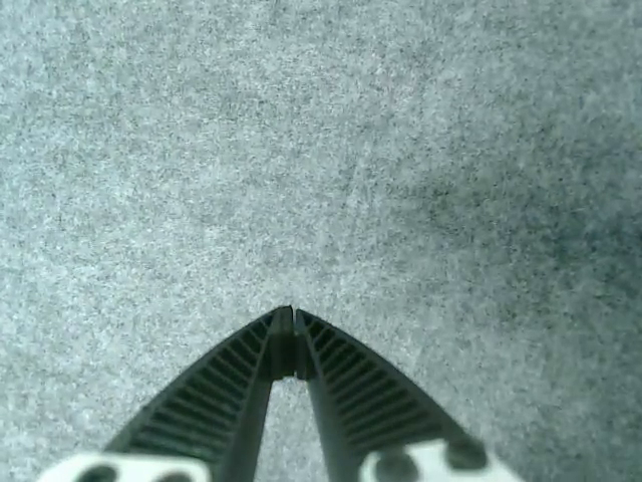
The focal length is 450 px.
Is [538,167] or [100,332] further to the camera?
[100,332]

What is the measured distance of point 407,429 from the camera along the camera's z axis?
0.261 ft

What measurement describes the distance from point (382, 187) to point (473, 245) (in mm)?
50

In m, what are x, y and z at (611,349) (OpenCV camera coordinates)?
(0.133, 0.049, 0.206)

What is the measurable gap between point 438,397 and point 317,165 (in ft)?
0.407

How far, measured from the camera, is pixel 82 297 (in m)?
0.234

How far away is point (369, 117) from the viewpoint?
213 mm

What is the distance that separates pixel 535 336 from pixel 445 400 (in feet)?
0.165

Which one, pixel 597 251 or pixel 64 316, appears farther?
pixel 64 316

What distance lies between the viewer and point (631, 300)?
0.204 metres

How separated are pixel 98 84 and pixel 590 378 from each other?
27.5 cm

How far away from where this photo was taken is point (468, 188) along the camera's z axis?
0.210m

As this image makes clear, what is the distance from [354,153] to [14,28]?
0.189 metres

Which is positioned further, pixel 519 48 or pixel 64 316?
pixel 64 316

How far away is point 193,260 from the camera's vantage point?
22.6 cm

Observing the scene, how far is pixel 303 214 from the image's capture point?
21.9cm

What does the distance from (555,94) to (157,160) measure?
19.0cm

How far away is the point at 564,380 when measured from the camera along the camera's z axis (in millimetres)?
208

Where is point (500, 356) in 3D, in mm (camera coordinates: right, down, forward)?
(84, 53, 211)

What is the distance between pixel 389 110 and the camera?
212 millimetres

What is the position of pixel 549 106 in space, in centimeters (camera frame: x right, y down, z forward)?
(10.3, -6.1, 20.4)
